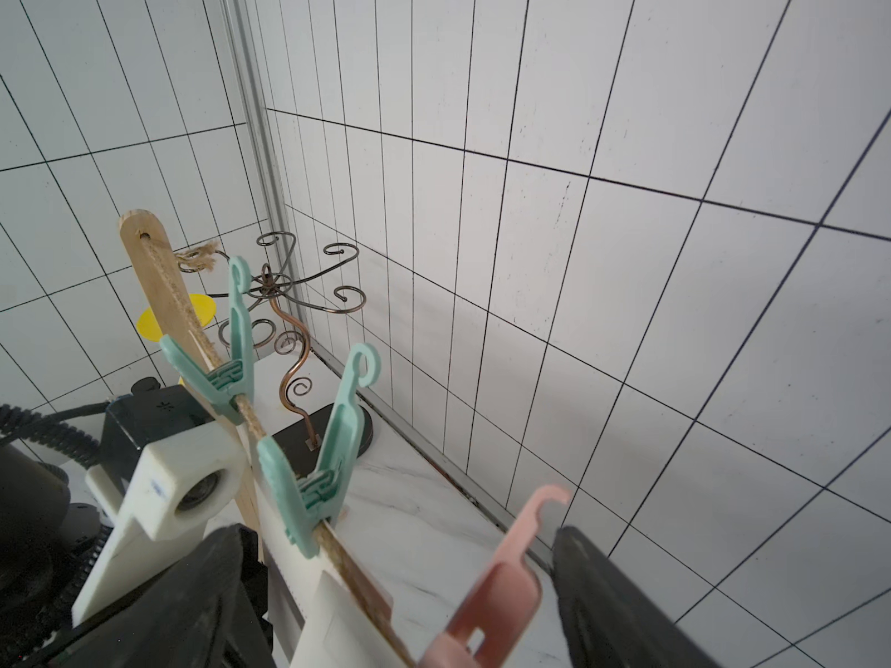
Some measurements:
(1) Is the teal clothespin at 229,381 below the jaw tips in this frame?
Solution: no
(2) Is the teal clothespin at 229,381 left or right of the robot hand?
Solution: left
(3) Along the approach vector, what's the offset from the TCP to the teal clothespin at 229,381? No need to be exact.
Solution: 3 inches
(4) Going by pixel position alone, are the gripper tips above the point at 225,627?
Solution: yes
